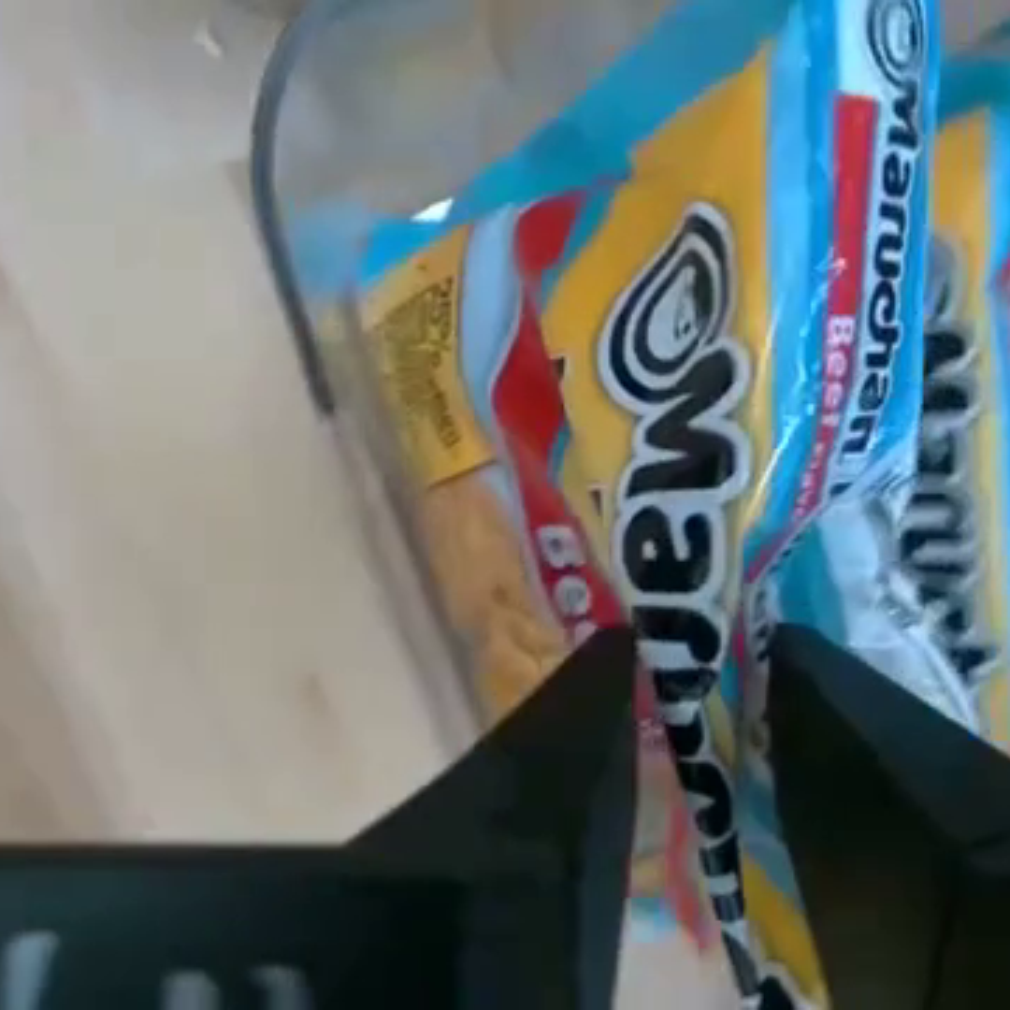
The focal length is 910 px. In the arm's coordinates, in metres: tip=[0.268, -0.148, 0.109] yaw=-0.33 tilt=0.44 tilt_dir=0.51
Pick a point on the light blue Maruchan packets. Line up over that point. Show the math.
Light blue Maruchan packets: pixel (778, 422)
Where the gripper would land: (709, 664)
Offset right in the image: about 0.000 m
Offset up in the image: about 0.028 m
Image right, in the arm's axes = (cos(yaw), sin(yaw)) = (cos(-0.33), sin(-0.33)) = (0.946, -0.324)
Image up, in the arm's axes = (-sin(yaw), cos(yaw)) = (0.324, 0.946)
Move = offset right * image right + offset up * image up = 0.000 * (0.946, -0.324) + 0.028 * (0.324, 0.946) = (0.009, 0.026) m
New position = tip + move = (0.268, -0.148) + (0.009, 0.026) = (0.277, -0.122) m
Distance to move = sqrt(0.009^2 + 0.026^2) = 0.028 m
Lined up before moving (within 0.02 m)? 0.028 >= 0.02, so no
